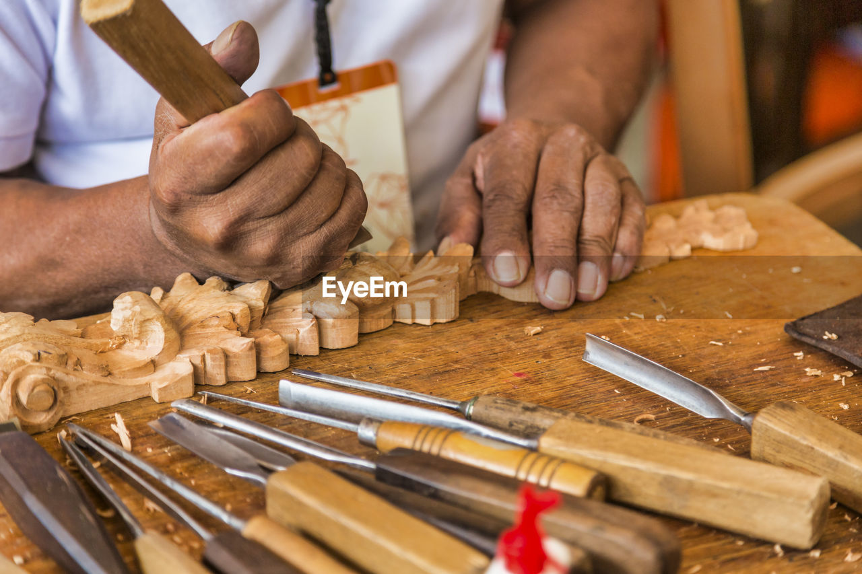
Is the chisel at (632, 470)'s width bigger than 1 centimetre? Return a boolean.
True
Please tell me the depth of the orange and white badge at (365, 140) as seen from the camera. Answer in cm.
I'd say 76.0 centimetres.
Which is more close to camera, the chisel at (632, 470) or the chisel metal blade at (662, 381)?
I'd say the chisel.
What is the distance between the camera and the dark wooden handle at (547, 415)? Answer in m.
Maybe 0.487 metres.
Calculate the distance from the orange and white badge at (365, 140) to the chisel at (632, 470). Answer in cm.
roughly 38.1 centimetres
